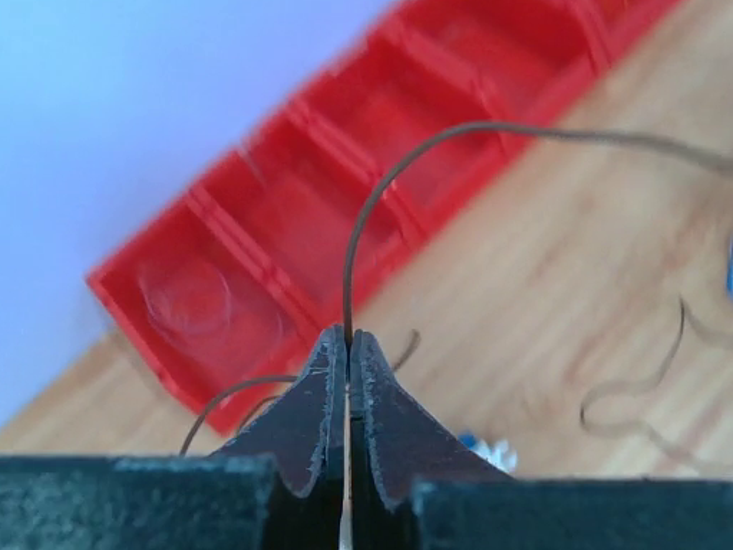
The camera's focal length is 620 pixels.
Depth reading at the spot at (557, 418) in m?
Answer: approximately 0.50 metres
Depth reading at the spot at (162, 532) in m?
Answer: approximately 0.03 metres
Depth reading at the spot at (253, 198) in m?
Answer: approximately 0.62 metres
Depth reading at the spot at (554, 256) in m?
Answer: approximately 0.55 metres
